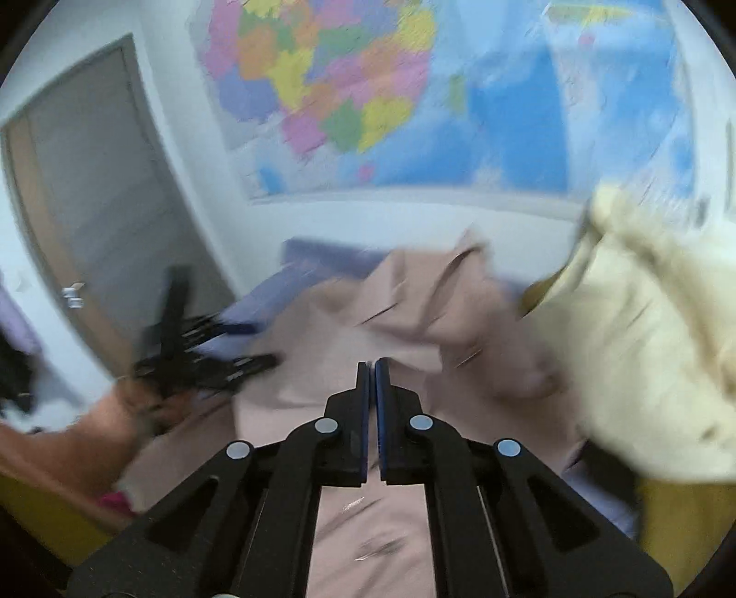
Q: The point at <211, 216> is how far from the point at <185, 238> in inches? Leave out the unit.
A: 7.9
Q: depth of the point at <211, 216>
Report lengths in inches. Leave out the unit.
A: 48.8
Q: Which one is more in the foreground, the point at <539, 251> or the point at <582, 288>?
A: point at <582, 288>
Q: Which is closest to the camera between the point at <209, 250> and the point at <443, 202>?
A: point at <443, 202>
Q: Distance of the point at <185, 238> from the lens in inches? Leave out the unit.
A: 49.4
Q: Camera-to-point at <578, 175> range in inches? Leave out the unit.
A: 7.4
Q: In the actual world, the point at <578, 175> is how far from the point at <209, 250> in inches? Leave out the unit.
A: 63.1
